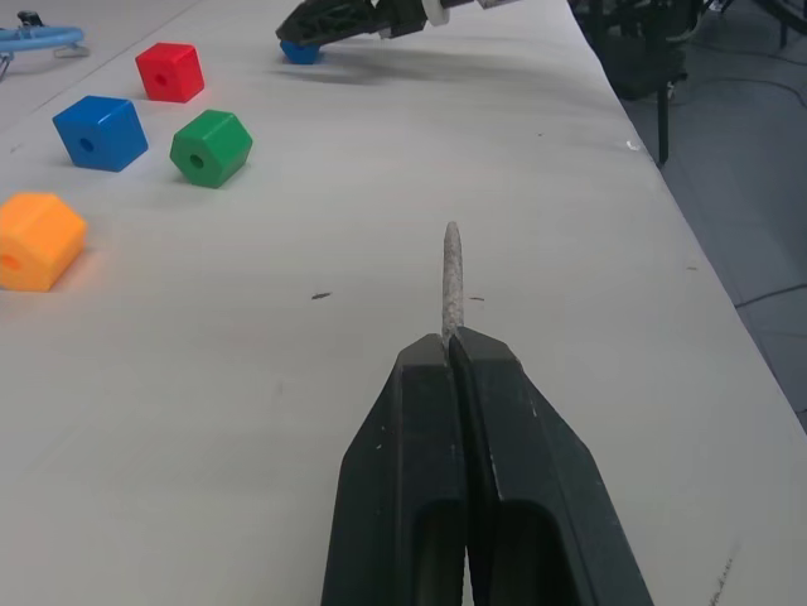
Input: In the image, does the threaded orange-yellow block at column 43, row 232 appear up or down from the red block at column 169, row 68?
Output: down
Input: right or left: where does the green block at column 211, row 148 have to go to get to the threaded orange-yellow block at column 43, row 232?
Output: left
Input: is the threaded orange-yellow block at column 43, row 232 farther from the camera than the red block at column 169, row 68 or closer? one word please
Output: closer
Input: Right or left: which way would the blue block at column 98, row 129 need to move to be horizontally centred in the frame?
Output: right
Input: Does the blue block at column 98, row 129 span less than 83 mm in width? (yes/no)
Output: yes
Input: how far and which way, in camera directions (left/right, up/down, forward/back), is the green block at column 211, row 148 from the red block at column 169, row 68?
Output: 58 mm right, 76 mm down and 78 mm back
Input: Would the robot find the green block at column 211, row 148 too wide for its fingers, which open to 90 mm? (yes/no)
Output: no
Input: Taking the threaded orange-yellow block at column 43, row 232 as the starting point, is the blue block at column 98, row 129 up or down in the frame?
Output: up
